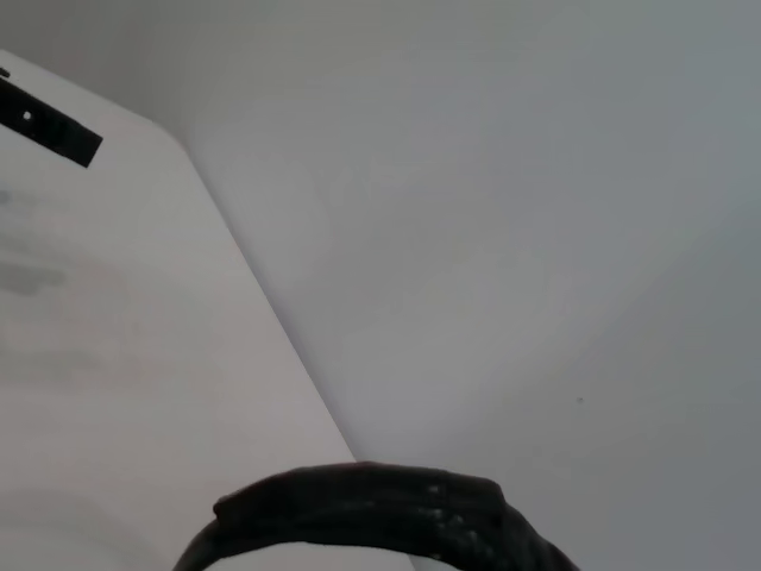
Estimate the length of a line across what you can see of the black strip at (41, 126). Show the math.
Physical size ≈ 1.8 cm
Edge pixels: (34, 140), (52, 108)
Size in the image = sqrt((52 - 34)^2 + (140 - 108)^2) = 37 px
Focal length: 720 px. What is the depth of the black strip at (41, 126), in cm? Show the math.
Depth = focal length * physical size / size in the image = 720 * 1.8 / 37 = 35.0 cm
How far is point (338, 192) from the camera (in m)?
0.607
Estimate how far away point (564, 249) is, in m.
0.478
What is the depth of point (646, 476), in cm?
42.7
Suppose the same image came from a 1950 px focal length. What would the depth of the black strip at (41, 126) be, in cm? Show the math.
Depth = focal length * physical size / size in the image = 1950 * 1.8 / 37 = 94.9 cm
